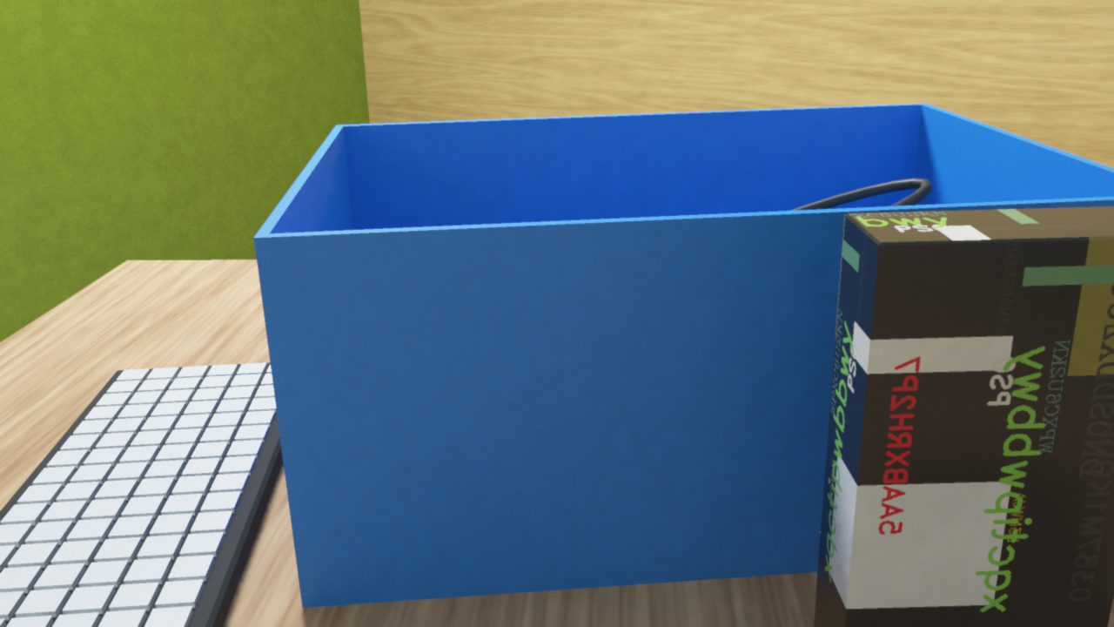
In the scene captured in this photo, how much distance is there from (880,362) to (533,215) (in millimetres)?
370

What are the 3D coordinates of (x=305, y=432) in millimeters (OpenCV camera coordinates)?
(-104, 49, 420)

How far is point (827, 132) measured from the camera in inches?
25.83

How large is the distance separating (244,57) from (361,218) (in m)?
3.280

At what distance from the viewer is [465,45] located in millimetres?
3829

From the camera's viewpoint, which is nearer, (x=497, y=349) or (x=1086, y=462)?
(x=1086, y=462)

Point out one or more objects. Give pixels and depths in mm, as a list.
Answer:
- keyboard (144, 503): 503 mm

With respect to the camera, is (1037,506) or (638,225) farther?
(638,225)

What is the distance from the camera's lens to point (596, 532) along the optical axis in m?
0.448

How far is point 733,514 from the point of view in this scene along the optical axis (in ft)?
1.478

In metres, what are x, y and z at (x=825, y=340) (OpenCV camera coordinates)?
(0.113, 0.011, 0.425)

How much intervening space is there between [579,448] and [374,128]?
0.291 m

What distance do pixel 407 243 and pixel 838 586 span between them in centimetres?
20.4

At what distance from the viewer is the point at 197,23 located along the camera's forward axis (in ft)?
11.388

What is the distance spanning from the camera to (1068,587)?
347 mm

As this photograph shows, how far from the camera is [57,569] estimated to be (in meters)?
0.451

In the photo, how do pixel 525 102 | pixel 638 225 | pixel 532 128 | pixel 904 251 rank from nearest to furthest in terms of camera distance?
pixel 904 251 → pixel 638 225 → pixel 532 128 → pixel 525 102

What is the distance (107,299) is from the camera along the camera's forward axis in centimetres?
85.6
